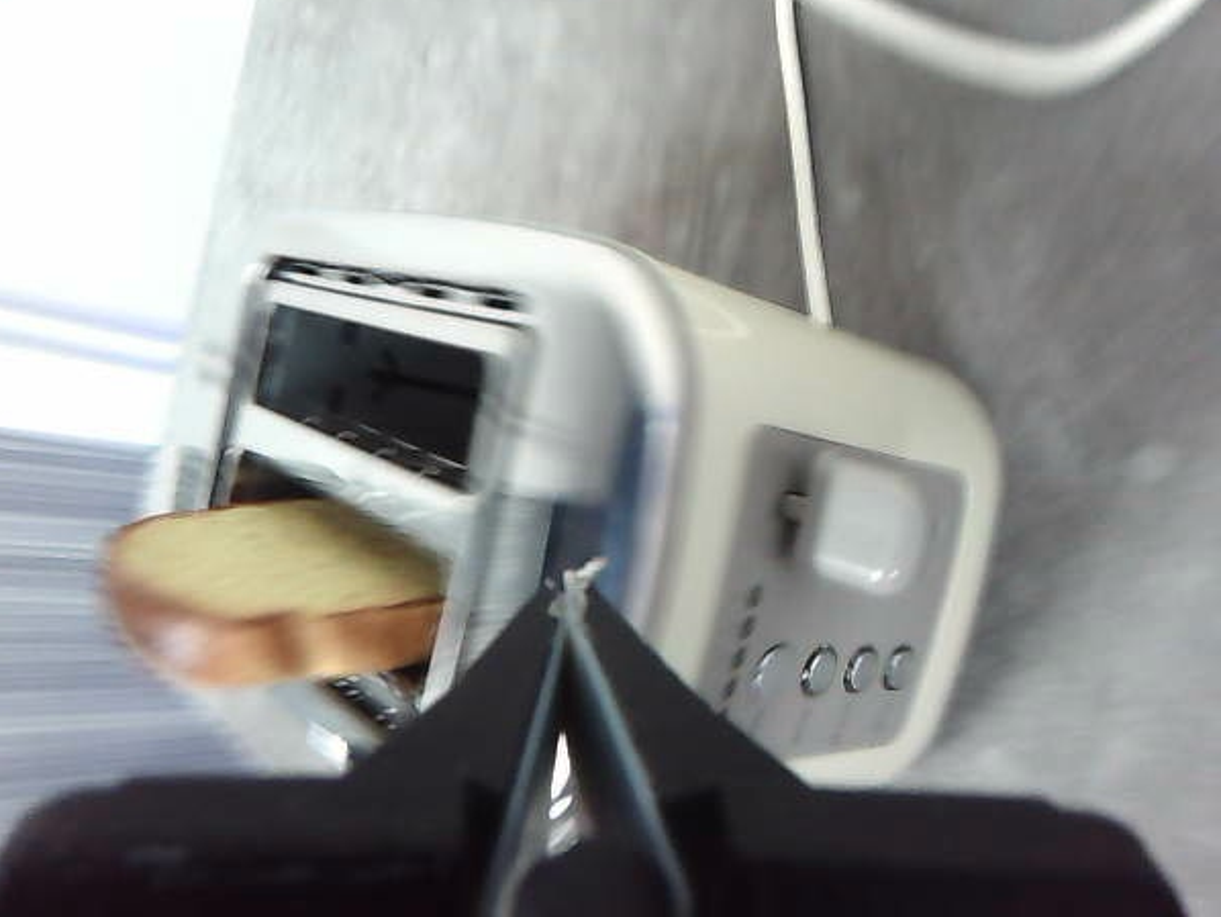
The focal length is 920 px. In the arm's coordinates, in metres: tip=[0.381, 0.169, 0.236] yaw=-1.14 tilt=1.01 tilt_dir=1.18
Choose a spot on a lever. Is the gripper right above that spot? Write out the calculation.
Lever: pixel (868, 519)
Spot straight below the gripper: (1120, 666)
Offset right in the image ≈ -0.002 m
Offset up in the image ≈ 0.025 m
Image right, in the arm's axes = (cos(yaw), sin(yaw)) = (cos(-1.14), sin(-1.14)) = (0.418, -0.909)
Image up, in the arm's axes = (-sin(yaw), cos(yaw)) = (0.909, 0.418)
Move = offset right * image right + offset up * image up = -0.002 * (0.418, -0.909) + 0.025 * (0.909, 0.418) = (0.022, 0.012) m
Target = tip + move = (0.381, 0.169) + (0.022, 0.012) = (0.403, 0.181) m
Distance to move = sqrt(0.022^2 + 0.012^2) = 0.025 m
Lined up (within 0.02 m)? 0.025 >= 0.02, so no
